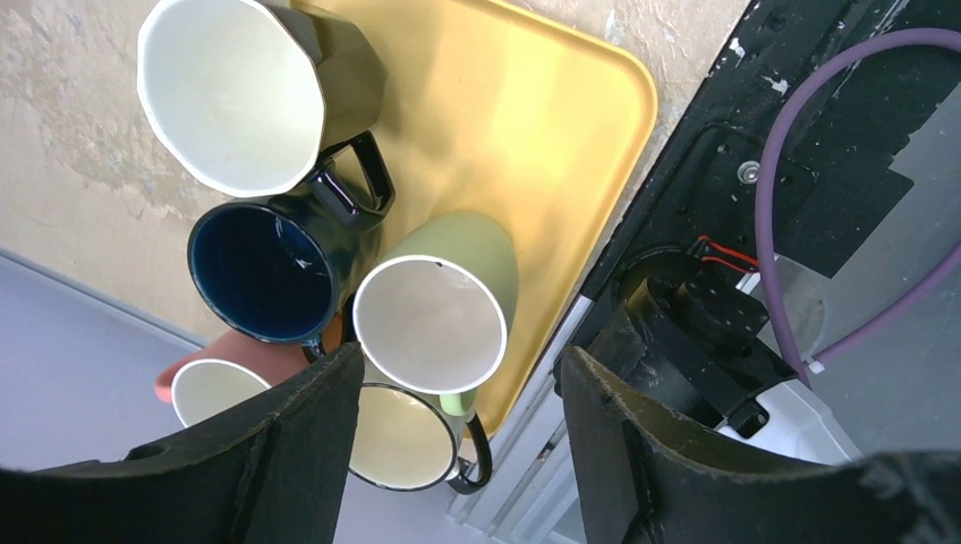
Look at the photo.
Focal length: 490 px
<question>A robot must reject the incorrect claim about distance to the camera. Which does it reject: the dark blue mug is nearer or the black handle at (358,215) is nearer?</question>
<answer>The dark blue mug is nearer</answer>
<question>Suppose the lens is sharp at the distance of the dark blue mug. Is the black handle blurry from being behind the focus or in front of the focus?</question>
<answer>In front of the focus</answer>
<question>Would the centre of the photo get closer to the dark blue mug if the dark blue mug were nudged slightly rightward?</question>
<answer>Yes</answer>
<question>Relative to the dark blue mug, is a leftward gripper move in the camera view a move toward or away from it?</question>
<answer>Toward</answer>
